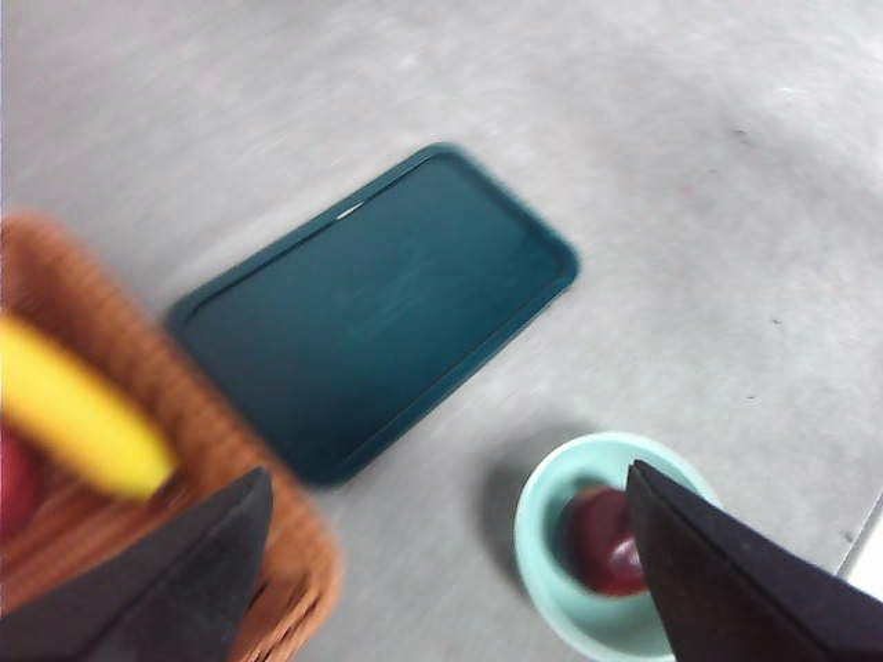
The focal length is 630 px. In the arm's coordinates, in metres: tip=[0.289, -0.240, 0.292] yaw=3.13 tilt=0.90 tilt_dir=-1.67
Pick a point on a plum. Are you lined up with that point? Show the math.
Plum: at (609, 541)
Spot straight below the gripper: (400, 628)
Error right in the image: about 0.110 m
Error up in the image: about 0.039 m
Image right, in the arm's axes = (cos(yaw), sin(yaw)) = (cos(3.13), sin(3.13)) = (-1.000, 0.012)
Image up, in the arm's axes = (-sin(yaw), cos(yaw)) = (-0.012, -1.000)
Move = error right * image right + error up * image up = 0.110 * (-1.000, 0.012) + 0.039 * (-0.012, -1.000) = (-0.110, -0.038) m
Goal = tip + move = (0.289, -0.240) + (-0.110, -0.038) = (0.179, -0.278) m
Distance to move = sqrt((-0.110)^2 + (-0.038)^2) = 0.116 m
Lined up (within 0.02 m)? 0.116 >= 0.02, so no
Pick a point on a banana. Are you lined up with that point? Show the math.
Banana: at (83, 414)
Spot straight below the gripper: (400, 628)
Error right in the image: about -0.170 m
Error up in the image: about 0.093 m
Image right, in the arm's axes = (cos(yaw), sin(yaw)) = (cos(3.13), sin(3.13)) = (-1.000, 0.012)
Image up, in the arm's axes = (-sin(yaw), cos(yaw)) = (-0.012, -1.000)
Move = error right * image right + error up * image up = -0.170 * (-1.000, 0.012) + 0.093 * (-0.012, -1.000) = (0.169, -0.095) m
Goal = tip + move = (0.289, -0.240) + (0.169, -0.095) = (0.458, -0.335) m
Distance to move = sqrt(0.169^2 + (-0.095)^2) = 0.194 m
Lined up (within 0.02 m)? 0.194 >= 0.02, so no
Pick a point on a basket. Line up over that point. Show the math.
Basket: at (83, 454)
Spot straight below the gripper: (400, 628)
Error right in the image: about -0.167 m
Error up in the image: about 0.073 m
Image right, in the arm's axes = (cos(yaw), sin(yaw)) = (cos(3.13), sin(3.13)) = (-1.000, 0.012)
Image up, in the arm's axes = (-sin(yaw), cos(yaw)) = (-0.012, -1.000)
Move = error right * image right + error up * image up = -0.167 * (-1.000, 0.012) + 0.073 * (-0.012, -1.000) = (0.166, -0.075) m
Goal = tip + move = (0.289, -0.240) + (0.166, -0.075) = (0.455, -0.315) m
Distance to move = sqrt(0.166^2 + (-0.075)^2) = 0.182 m
Lined up before moving (within 0.02 m)? 0.182 >= 0.02, so no
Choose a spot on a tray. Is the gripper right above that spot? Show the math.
Tray: at (373, 312)
Spot straight below the gripper: (400, 628)
Error right in the image: about -0.028 m
Error up in the image: about 0.197 m
Image right, in the arm's axes = (cos(yaw), sin(yaw)) = (cos(3.13), sin(3.13)) = (-1.000, 0.012)
Image up, in the arm's axes = (-sin(yaw), cos(yaw)) = (-0.012, -1.000)
Move = error right * image right + error up * image up = -0.028 * (-1.000, 0.012) + 0.197 * (-0.012, -1.000) = (0.026, -0.197) m
Goal = tip + move = (0.289, -0.240) + (0.026, -0.197) = (0.315, -0.437) m
Distance to move = sqrt(0.026^2 + (-0.197)^2) = 0.199 m
Lined up (within 0.02 m)? 0.199 >= 0.02, so no
